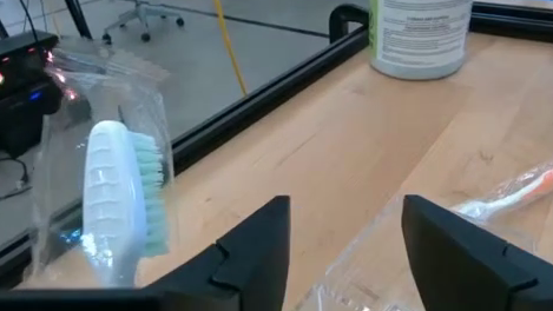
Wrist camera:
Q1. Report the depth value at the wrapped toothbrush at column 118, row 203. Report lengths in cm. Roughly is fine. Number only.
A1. 9

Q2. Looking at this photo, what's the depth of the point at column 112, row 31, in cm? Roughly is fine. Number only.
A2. 355

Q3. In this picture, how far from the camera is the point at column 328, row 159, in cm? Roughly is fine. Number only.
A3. 31

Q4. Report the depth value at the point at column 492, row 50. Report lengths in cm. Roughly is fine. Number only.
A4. 44

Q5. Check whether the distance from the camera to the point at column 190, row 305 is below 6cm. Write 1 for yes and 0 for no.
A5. 1

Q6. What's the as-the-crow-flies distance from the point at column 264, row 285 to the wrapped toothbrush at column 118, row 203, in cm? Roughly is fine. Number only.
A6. 4

